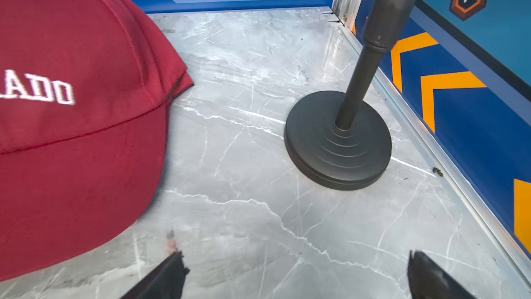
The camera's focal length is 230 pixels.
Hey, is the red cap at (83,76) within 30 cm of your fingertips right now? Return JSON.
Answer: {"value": true}
